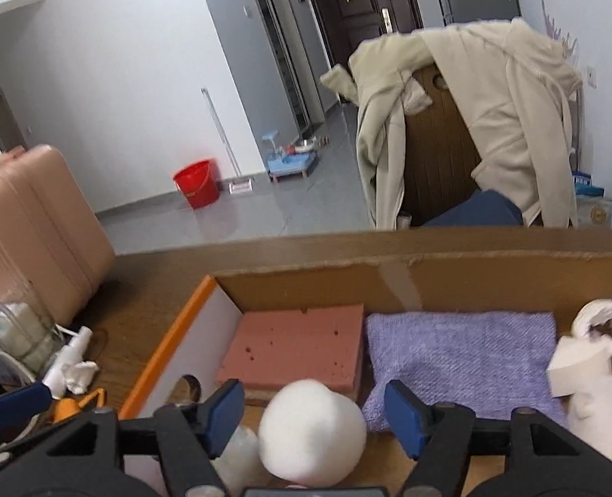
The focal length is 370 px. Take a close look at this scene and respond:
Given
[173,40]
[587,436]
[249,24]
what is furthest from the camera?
[249,24]

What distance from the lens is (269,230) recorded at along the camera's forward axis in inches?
84.54

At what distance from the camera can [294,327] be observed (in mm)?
266

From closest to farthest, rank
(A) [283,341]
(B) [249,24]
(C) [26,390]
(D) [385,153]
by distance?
(C) [26,390], (A) [283,341], (D) [385,153], (B) [249,24]

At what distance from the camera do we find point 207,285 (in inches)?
11.03

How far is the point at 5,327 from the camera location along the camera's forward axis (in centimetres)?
33.6

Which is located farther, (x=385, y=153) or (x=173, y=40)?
(x=173, y=40)

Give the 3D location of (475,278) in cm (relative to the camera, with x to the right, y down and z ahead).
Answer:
(11.3, 1.7, 22.8)

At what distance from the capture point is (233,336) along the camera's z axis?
0.288 meters

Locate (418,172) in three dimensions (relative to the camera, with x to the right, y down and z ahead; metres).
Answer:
(0.263, -0.185, 0.837)

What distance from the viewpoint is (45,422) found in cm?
29.1

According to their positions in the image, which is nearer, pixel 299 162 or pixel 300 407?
pixel 300 407

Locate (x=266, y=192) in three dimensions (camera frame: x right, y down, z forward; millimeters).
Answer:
(-284, -404, 2629)

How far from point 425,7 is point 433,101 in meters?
3.649

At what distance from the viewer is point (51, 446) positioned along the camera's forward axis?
57 mm

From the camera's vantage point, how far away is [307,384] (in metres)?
0.199

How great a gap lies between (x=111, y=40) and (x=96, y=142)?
40.24 inches

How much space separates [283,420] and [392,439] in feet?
0.232

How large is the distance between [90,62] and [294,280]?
329.1 cm

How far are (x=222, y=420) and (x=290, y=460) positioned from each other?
92 millimetres

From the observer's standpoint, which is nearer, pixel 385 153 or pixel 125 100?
pixel 385 153

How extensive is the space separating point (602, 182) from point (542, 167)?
0.845 metres

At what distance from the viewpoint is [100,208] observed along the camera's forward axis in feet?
11.370
